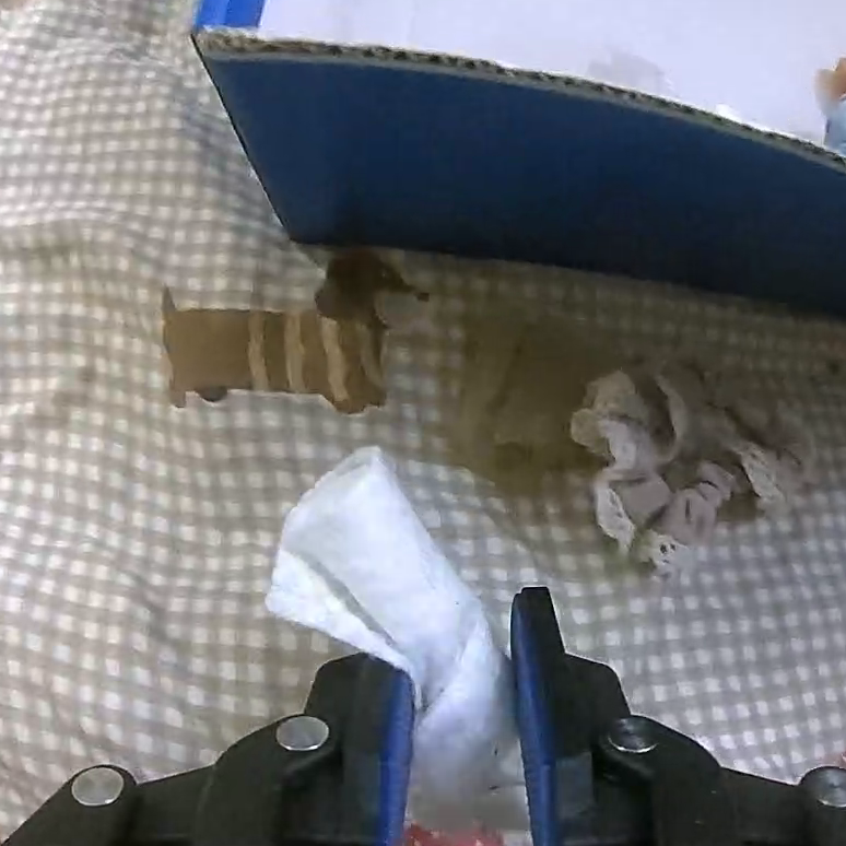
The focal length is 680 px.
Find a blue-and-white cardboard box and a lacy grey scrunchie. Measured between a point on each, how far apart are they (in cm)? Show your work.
Blue-and-white cardboard box: pixel (584, 178), depth: about 11.3 cm
Lacy grey scrunchie: pixel (674, 468), depth: about 17.1 cm
Difference in the image plane: about 6.4 cm
Depth difference = 17.1 - 11.3 = 5.8 cm
Distance = sqrt(difference in the image plane^2 + depth difference^2) = sqrt(6.4^2 + 5.8^2) = 8.6 cm
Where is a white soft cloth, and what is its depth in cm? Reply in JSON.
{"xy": [371, 549], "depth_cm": 9.5}
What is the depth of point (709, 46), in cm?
20.1
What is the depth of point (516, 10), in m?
0.194
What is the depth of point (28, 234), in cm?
16.6
